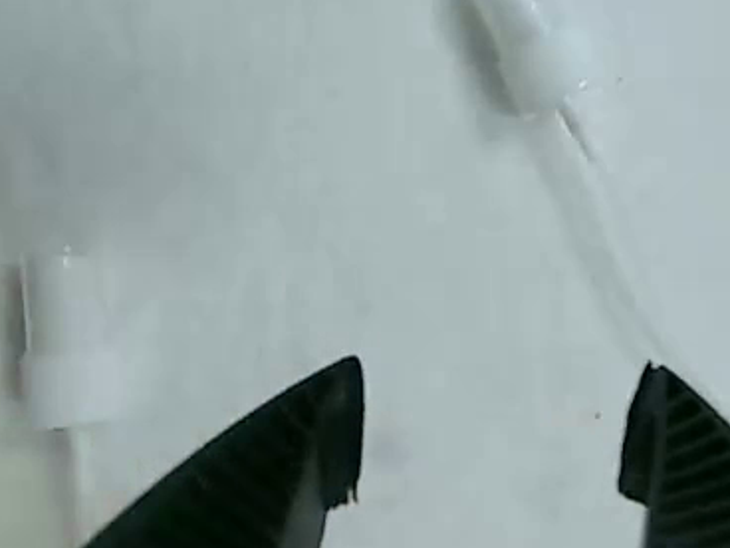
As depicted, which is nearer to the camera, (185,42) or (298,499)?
(298,499)

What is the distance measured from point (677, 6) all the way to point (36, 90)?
18.7 centimetres

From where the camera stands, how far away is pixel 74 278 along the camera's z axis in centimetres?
23.5

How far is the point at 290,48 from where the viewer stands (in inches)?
10.03

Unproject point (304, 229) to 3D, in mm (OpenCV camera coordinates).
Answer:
(-17, -12, 248)

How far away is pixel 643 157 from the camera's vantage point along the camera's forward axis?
26.3 centimetres

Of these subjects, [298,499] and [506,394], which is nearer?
[298,499]

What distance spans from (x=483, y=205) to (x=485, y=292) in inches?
0.99

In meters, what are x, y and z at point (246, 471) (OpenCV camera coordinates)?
(-0.015, 0.025, 0.113)

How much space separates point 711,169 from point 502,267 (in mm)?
73

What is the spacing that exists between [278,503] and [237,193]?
0.489 feet

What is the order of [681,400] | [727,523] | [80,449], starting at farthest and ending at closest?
[80,449]
[681,400]
[727,523]

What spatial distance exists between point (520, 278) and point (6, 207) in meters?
0.139

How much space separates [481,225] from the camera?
254 millimetres

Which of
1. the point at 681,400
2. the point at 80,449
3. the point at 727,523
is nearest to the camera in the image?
the point at 727,523

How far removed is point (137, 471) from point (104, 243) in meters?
0.060

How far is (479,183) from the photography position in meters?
0.256

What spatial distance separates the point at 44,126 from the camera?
24.3cm

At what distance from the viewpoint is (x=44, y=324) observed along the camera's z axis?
23.3cm

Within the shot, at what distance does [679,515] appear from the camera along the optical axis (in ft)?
0.327

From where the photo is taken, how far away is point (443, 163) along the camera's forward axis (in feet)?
0.838

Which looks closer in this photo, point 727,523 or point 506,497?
point 727,523

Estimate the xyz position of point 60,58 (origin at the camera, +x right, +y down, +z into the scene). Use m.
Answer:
(-0.080, -0.057, 0.246)
